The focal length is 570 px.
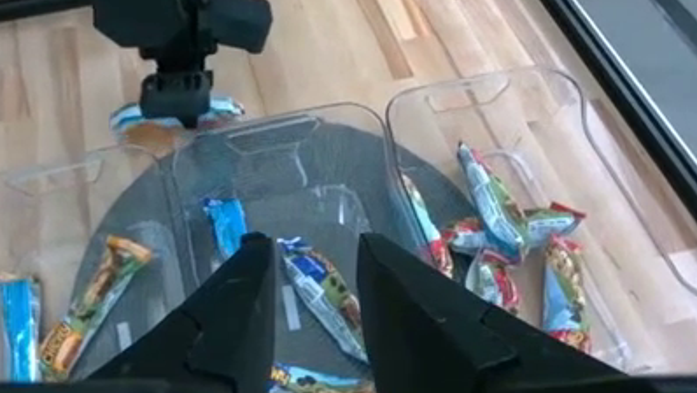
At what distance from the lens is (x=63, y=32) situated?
0.613 metres

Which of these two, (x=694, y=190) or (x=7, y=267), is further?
(x=694, y=190)

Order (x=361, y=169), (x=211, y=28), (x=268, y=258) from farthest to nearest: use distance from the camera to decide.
(x=361, y=169) → (x=211, y=28) → (x=268, y=258)

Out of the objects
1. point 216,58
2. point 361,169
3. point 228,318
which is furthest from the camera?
point 216,58

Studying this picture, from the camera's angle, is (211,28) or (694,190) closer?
(211,28)

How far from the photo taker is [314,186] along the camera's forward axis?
538 mm

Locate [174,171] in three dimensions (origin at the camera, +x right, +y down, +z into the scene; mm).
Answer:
(-167, -24, 531)

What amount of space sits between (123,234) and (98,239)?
2.3 cm

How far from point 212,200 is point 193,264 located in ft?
0.197

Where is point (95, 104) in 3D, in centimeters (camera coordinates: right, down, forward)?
(-26.6, -9.7, 57.0)

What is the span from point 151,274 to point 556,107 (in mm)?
434

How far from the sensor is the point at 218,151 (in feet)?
1.793

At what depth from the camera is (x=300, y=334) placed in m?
0.462

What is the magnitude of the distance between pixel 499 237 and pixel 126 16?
34.0 cm

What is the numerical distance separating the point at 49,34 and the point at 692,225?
687mm

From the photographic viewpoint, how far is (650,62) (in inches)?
71.93

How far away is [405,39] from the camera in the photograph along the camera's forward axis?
649 millimetres

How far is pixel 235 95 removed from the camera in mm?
591

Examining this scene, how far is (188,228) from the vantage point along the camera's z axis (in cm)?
50.3

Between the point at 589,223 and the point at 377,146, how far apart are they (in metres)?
0.203

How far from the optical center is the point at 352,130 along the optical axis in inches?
22.63

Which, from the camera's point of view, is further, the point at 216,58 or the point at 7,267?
the point at 216,58

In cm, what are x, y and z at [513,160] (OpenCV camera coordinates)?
(15.7, -3.6, 57.6)
